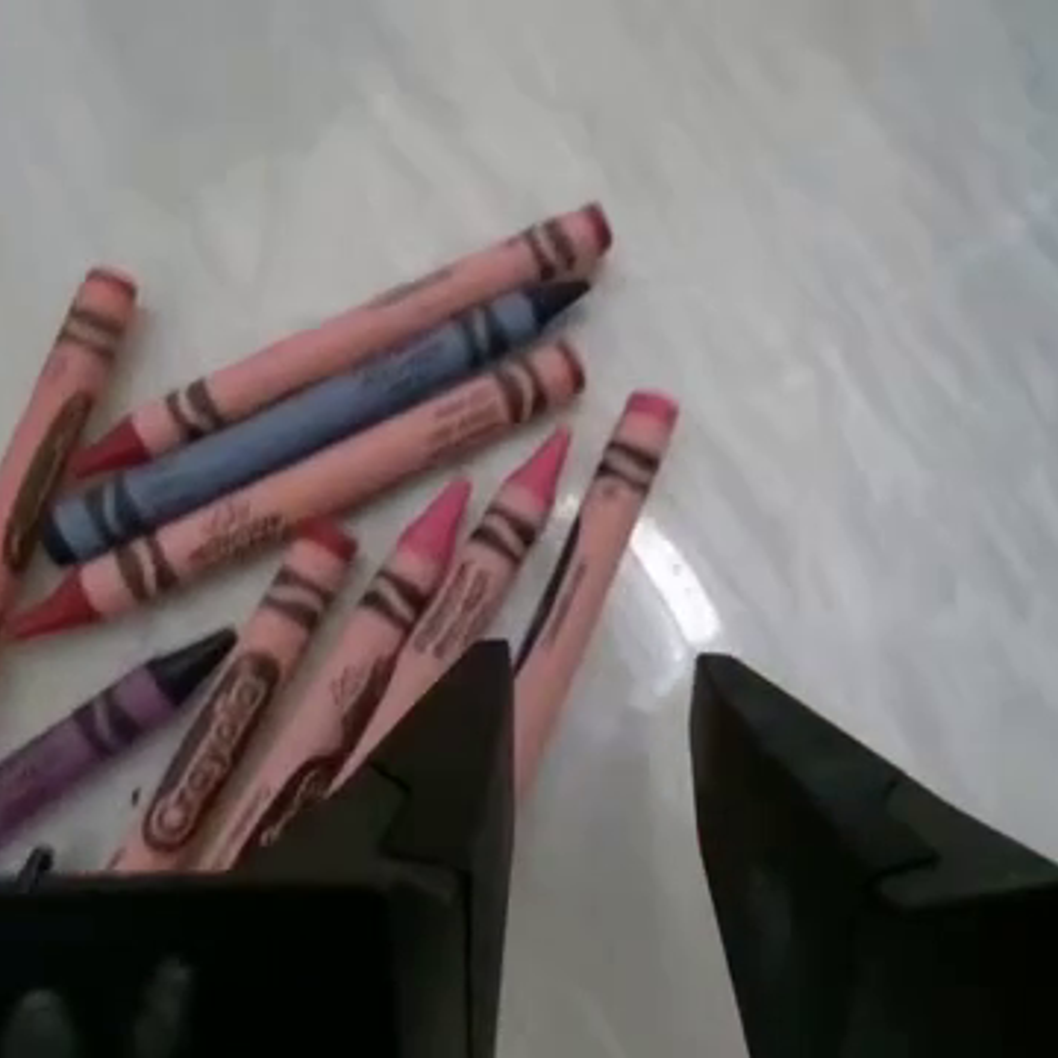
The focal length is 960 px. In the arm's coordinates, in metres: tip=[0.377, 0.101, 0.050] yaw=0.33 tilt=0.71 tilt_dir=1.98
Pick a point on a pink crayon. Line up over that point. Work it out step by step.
Pink crayon: pixel (583, 559)
Going straight down, the gripper lands at: (606, 726)
Gap right in the picture ≈ -0.003 m
Gap up in the picture ≈ 0.023 m
Picture right, in the arm's axes = (cos(yaw), sin(yaw)) = (cos(0.33), sin(0.33)) = (0.946, 0.324)
Picture up, in the arm's axes = (-sin(yaw), cos(yaw)) = (-0.324, 0.946)
Move = gap right × picture right + gap up × picture up = -0.003 × (0.946, 0.324) + 0.023 × (-0.324, 0.946) = (-0.010, 0.021) m
Goal = tip + move = (0.377, 0.101) + (-0.010, 0.021) = (0.367, 0.122) m
Length of the move = √((-0.010)² + 0.021²) = 0.023 m
Lined up to begin with (within 0.02 m)? 0.023 ≥ 0.02, so no
